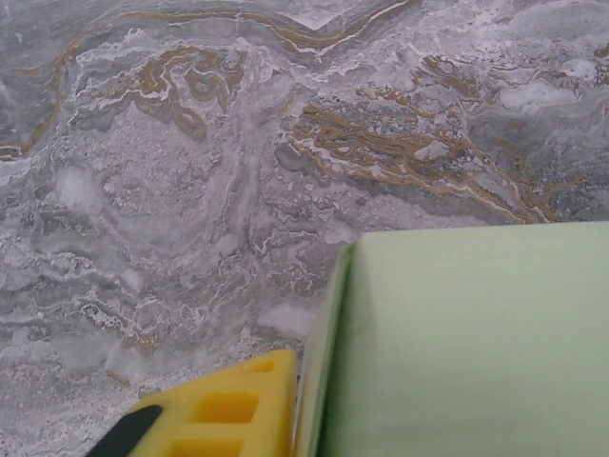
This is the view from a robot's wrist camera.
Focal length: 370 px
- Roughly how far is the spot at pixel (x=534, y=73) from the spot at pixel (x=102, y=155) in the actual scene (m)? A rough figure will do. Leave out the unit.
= 0.21
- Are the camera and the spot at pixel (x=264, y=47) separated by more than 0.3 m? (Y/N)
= N
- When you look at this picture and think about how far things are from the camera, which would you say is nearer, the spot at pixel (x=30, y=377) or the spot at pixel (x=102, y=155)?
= spot at pixel (x=30, y=377)
